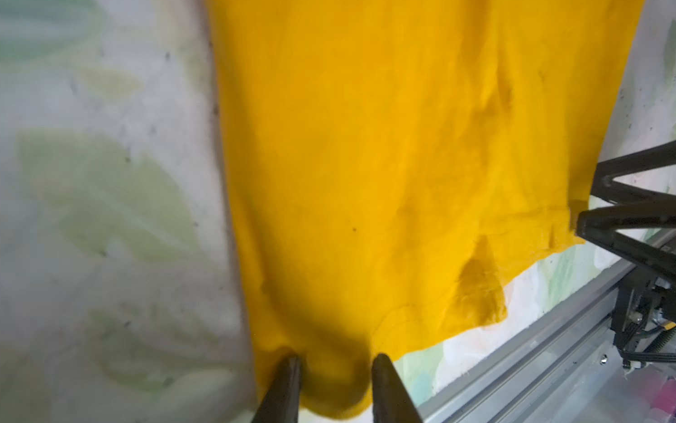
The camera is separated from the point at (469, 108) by eleven centimetres.
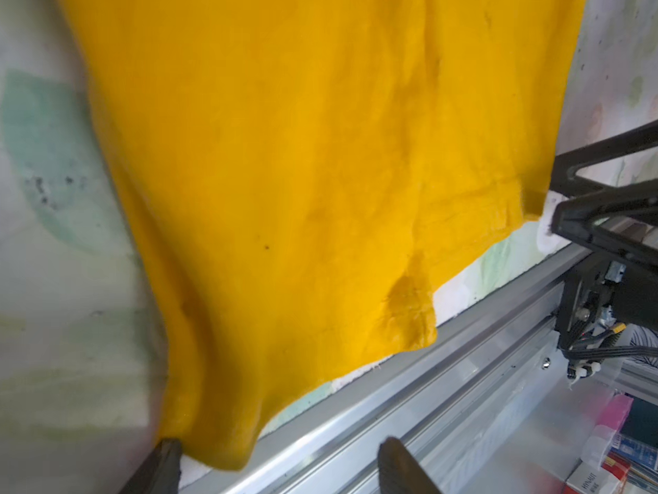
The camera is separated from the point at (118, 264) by seven centimetres.
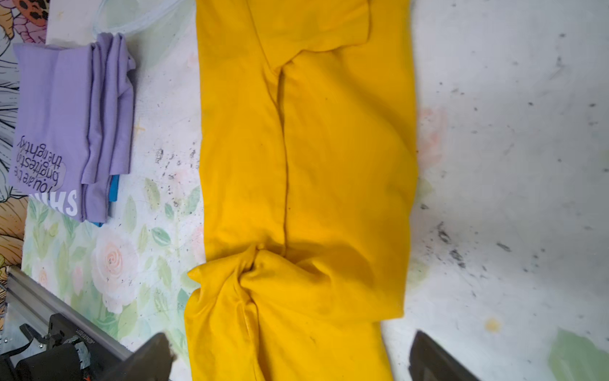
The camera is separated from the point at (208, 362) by twenty-four centimetres.
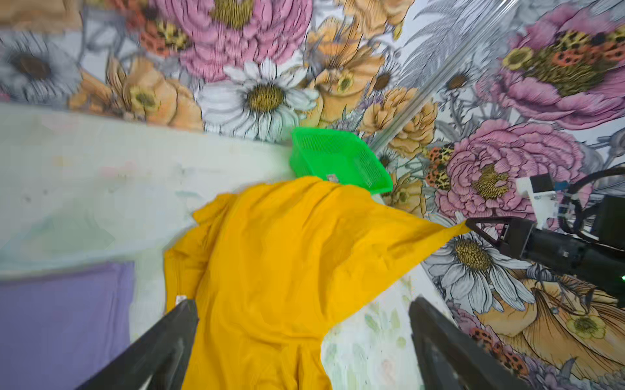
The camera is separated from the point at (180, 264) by thirty-eight centimetres.
